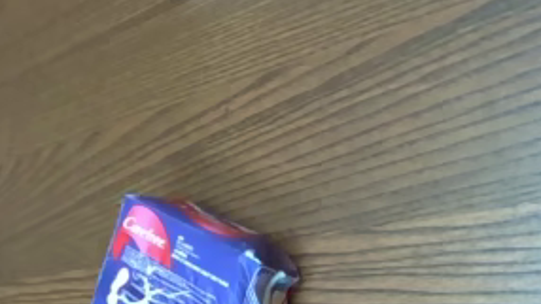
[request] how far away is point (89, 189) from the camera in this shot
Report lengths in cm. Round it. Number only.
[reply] 52
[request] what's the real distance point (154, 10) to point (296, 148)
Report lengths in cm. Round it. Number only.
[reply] 20
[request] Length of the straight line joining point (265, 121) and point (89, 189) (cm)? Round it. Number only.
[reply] 19
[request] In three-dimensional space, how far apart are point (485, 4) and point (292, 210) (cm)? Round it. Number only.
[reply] 17
